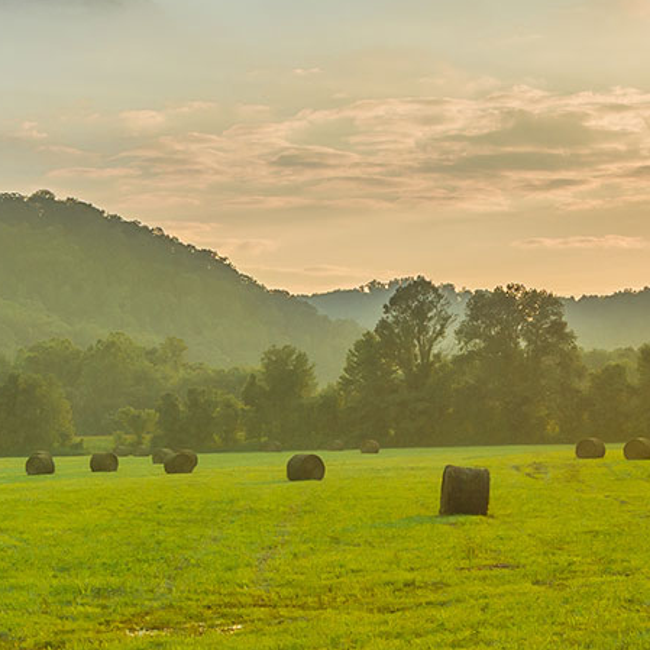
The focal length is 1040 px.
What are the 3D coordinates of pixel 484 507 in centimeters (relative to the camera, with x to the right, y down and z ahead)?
(507, 586, 3233)

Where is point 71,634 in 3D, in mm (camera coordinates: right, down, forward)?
(-4277, 5314, 17769)

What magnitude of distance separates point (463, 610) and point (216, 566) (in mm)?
8109

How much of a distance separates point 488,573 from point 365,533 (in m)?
7.66

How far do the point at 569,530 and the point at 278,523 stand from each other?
30.7ft

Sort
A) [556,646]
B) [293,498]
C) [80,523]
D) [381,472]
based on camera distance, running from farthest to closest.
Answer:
[381,472], [293,498], [80,523], [556,646]

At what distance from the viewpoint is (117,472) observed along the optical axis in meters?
64.3

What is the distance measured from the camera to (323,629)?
1672 centimetres

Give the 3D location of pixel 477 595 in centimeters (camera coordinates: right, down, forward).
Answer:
(288, 515, 1918)

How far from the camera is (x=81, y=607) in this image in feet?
65.7

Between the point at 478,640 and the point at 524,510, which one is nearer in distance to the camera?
the point at 478,640

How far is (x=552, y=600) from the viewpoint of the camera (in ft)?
59.4

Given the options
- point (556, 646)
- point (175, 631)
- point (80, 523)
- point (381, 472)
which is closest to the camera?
point (556, 646)

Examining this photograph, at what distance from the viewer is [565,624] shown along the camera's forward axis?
1597 centimetres

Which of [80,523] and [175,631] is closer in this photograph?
[175,631]

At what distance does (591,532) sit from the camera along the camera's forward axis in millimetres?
27525

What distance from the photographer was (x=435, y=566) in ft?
75.0

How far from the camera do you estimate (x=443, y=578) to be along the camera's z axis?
21238mm

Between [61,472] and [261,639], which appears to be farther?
[61,472]

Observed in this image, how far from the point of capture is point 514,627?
16.0 metres

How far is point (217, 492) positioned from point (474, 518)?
14.7 meters

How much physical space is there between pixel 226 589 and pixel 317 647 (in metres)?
6.10

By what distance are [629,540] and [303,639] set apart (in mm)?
12330
